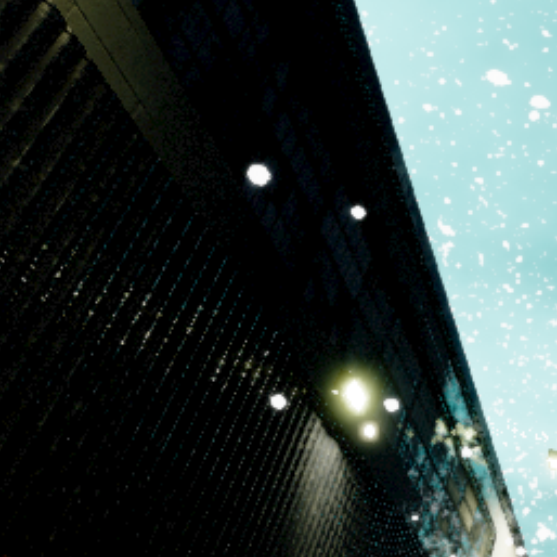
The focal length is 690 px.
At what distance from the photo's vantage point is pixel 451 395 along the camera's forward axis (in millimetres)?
10649

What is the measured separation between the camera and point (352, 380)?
7.10 meters

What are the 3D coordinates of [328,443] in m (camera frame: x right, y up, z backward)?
(0.55, -1.78, -7.13)

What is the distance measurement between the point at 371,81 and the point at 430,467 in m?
6.21

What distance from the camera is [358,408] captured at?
286 inches

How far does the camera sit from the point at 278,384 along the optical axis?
620 cm

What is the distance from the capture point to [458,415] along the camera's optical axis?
1106cm

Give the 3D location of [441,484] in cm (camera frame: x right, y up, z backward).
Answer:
(277, -352, -1112)

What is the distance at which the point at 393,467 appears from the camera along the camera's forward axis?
346 inches

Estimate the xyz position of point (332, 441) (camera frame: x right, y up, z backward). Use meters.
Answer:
(0.60, -1.78, -7.21)

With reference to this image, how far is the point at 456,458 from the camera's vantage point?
11.7 metres

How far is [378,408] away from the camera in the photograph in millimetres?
8555

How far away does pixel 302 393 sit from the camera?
21.6ft
